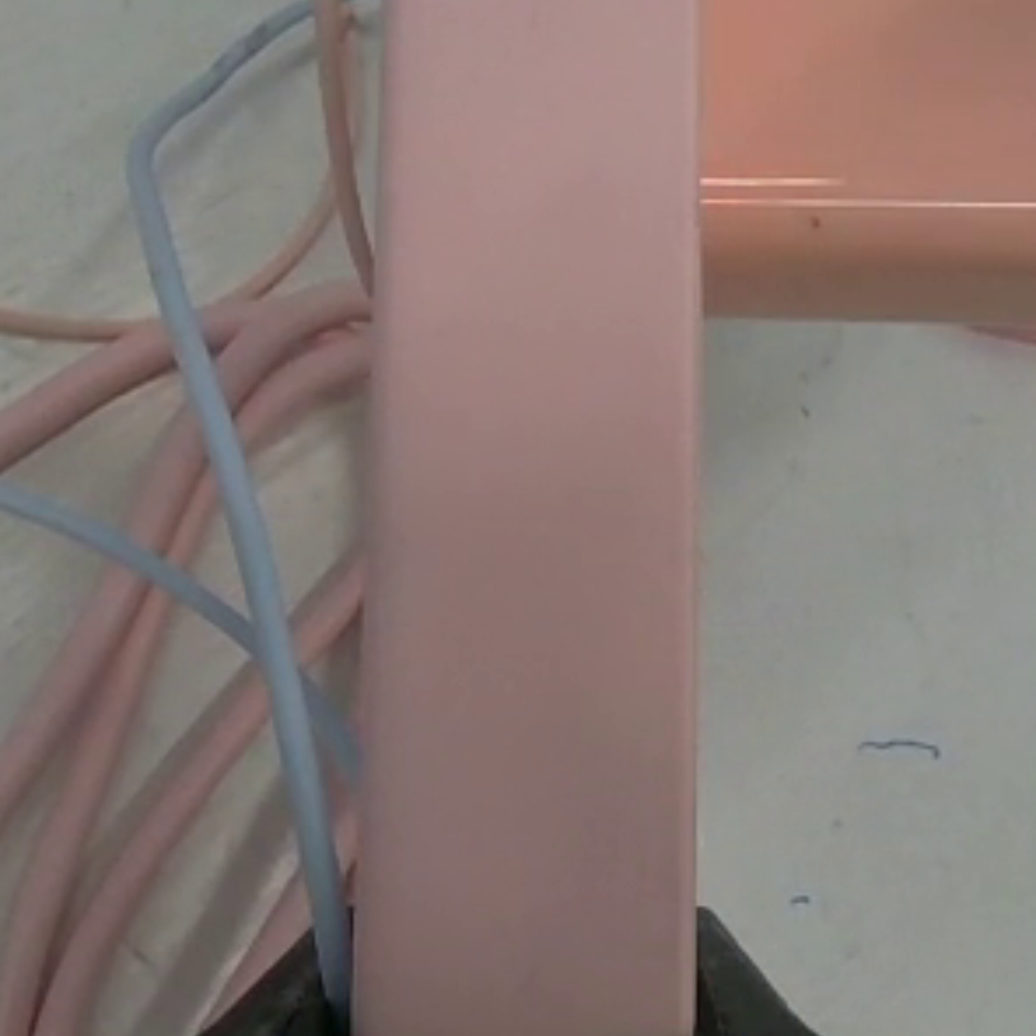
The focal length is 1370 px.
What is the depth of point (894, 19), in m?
0.127
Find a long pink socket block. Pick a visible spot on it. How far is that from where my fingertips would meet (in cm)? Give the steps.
Where the fingertips would meet: at (528, 926), depth ≈ 14.8 cm
Long pink socket block: at (530, 638), depth ≈ 10.6 cm
Ahead = object depth - fingertip depth = 10.6 - 14.8 = -4.2 cm
Right of the fingertips ≈ 0.2 cm
Down from the fingertips ≈ -2.9 cm
Straight-line distance = √(ahead² + right² + down²) = √((-4.2)² + 0.2² + (-2.9)²) = 5.1 cm
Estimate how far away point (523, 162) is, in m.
0.109
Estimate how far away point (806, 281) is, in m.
0.131
